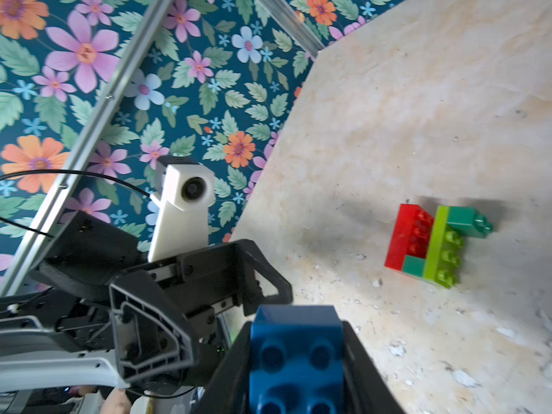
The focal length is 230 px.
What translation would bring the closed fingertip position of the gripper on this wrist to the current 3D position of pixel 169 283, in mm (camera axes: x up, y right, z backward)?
(-10, -93, -101)

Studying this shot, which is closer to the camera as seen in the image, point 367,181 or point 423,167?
point 423,167

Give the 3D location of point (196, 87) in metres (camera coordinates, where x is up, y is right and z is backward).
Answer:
(0.304, -0.214, -0.638)

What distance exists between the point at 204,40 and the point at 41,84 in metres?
0.36

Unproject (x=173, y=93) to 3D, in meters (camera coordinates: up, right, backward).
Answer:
(0.279, -0.266, -0.620)

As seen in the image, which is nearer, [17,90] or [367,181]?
[367,181]

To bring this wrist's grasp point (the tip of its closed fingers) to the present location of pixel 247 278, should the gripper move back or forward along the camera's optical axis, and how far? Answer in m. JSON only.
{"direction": "forward", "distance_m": 0.123}

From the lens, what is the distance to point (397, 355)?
214mm

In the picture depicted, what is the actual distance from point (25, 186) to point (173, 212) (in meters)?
0.55

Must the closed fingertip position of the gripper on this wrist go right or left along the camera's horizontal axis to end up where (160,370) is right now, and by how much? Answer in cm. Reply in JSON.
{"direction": "left", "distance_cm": 7.3}

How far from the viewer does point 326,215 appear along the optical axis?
36.9 centimetres

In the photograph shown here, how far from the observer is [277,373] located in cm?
7.2

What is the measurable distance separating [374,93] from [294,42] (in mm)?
462

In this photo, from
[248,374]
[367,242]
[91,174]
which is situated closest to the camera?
[248,374]

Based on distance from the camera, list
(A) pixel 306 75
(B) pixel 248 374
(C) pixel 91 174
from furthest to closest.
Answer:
(A) pixel 306 75, (C) pixel 91 174, (B) pixel 248 374

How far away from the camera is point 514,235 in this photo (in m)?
0.17

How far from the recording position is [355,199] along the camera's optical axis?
1.084 ft

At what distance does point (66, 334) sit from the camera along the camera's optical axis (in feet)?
0.84

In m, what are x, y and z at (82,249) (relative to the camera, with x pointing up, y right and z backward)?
(-0.035, -0.168, -0.214)

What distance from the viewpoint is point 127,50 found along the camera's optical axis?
1.777ft

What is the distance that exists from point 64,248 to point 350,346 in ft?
0.80

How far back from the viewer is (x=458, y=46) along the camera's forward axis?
0.931ft

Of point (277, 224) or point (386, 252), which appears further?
point (277, 224)

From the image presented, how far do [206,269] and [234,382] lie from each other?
15.0cm

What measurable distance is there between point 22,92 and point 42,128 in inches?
2.59

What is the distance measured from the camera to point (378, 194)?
301mm

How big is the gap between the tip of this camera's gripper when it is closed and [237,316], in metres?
0.42
